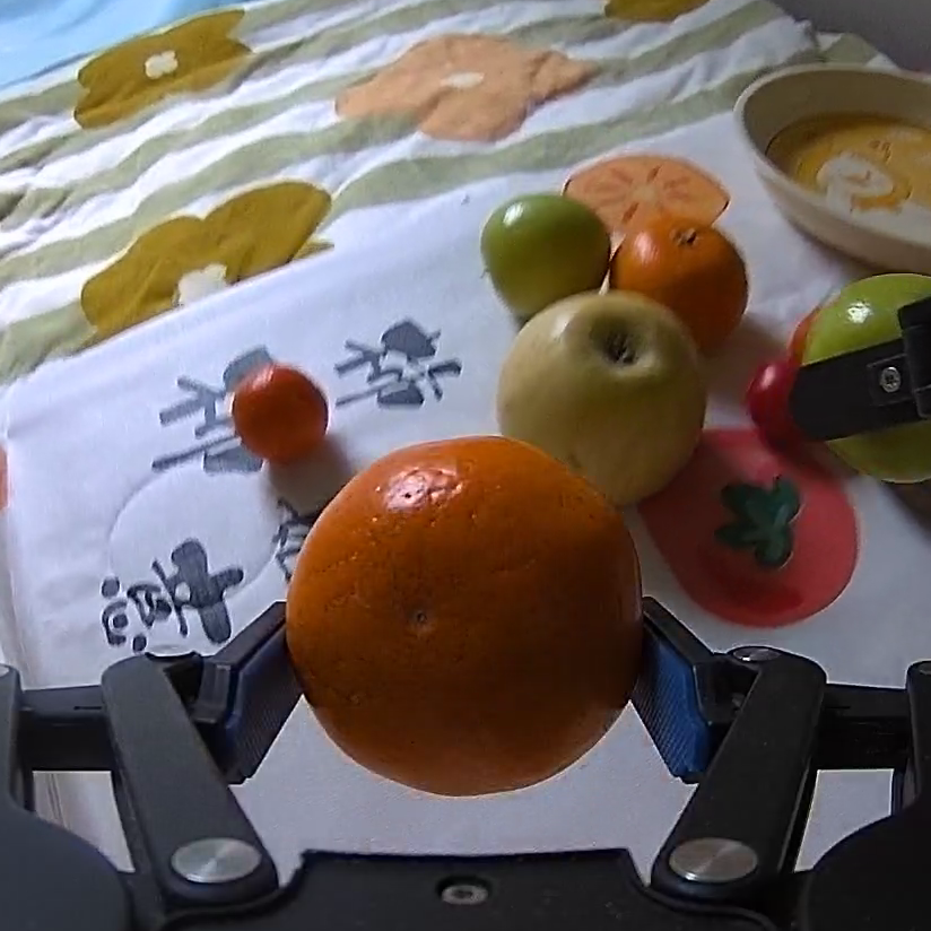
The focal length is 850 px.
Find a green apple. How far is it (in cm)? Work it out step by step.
Pixel: (601, 381)
Opposite edges: (521, 331), (696, 441)
Size in the image = √((696 - 521)² + (441 - 331)²) = 207 px
Physical size ≈ 6.8 cm
Depth = focal length × physical size / size in the image = 850 × 6.8 / 207 = 27.9 cm
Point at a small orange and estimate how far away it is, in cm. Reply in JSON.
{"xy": [463, 610], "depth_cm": 11.4}
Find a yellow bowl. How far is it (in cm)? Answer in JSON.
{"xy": [889, 233], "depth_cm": 33.1}
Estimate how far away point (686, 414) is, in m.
0.268
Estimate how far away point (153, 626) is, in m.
0.276
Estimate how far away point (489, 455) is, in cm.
12.7
